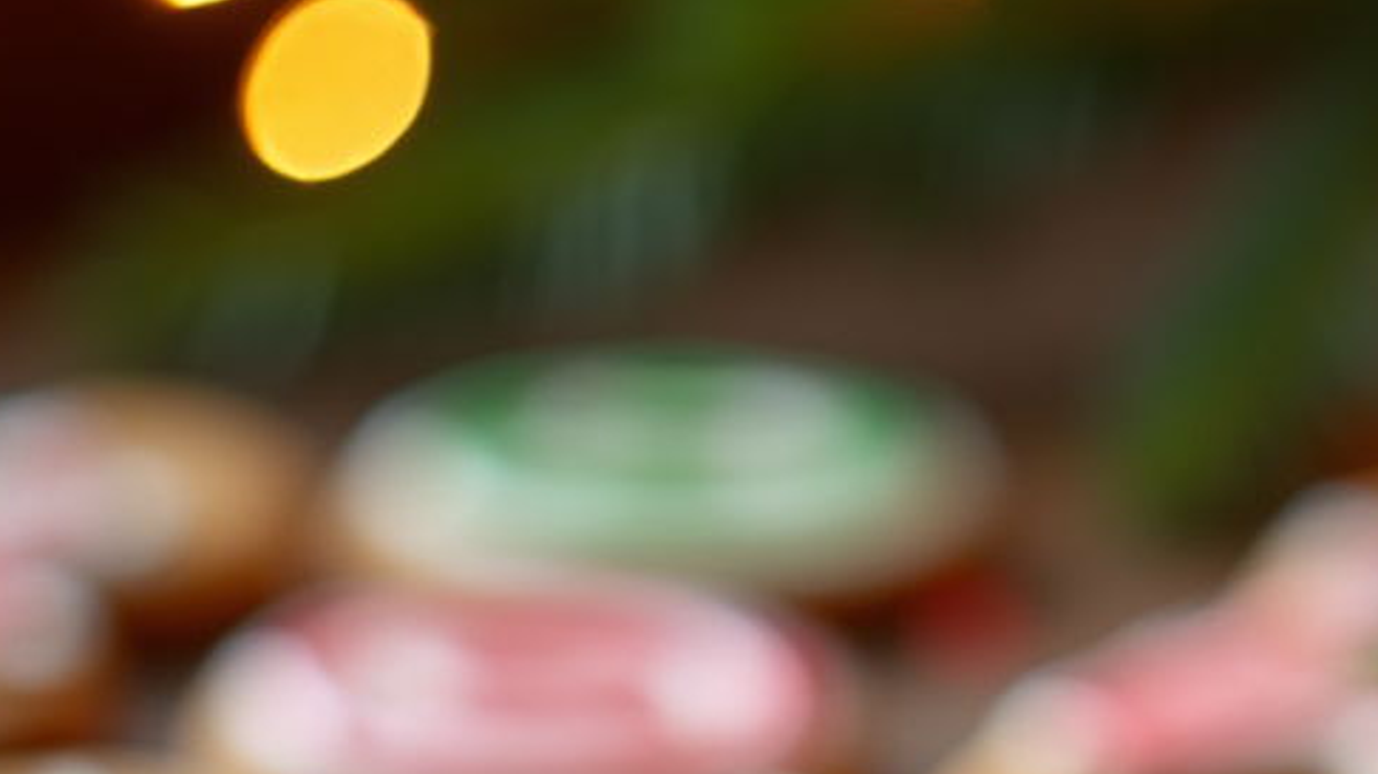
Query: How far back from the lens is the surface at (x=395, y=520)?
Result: 20.1 inches
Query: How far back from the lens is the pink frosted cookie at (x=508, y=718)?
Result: 18.3 inches
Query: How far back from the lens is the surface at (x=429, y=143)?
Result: 21.2 inches
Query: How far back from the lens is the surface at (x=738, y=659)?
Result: 18.8 inches
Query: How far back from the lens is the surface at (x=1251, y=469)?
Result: 21.2 inches
